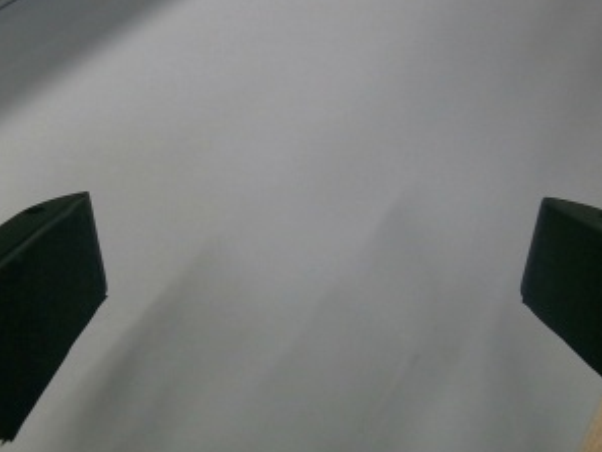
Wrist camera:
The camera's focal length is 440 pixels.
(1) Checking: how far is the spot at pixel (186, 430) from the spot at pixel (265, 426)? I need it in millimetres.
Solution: 19 millimetres
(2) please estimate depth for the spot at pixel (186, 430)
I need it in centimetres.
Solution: 10.5 centimetres
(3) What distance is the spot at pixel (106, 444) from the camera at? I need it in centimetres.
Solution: 10.2 centimetres
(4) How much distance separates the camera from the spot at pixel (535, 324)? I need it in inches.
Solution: 5.0 inches
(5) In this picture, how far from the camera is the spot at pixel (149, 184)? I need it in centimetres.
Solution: 13.5 centimetres
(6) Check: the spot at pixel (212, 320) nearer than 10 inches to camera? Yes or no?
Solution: yes
